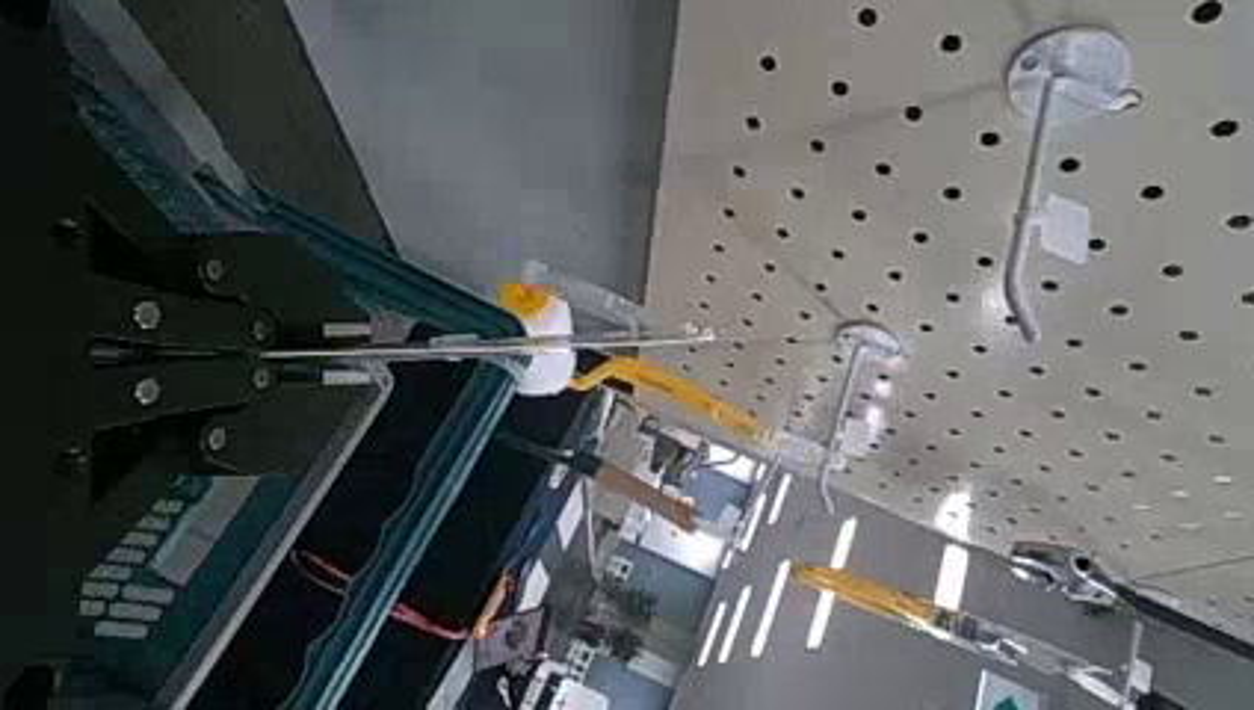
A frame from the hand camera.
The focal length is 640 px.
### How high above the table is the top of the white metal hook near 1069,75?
0.101 metres

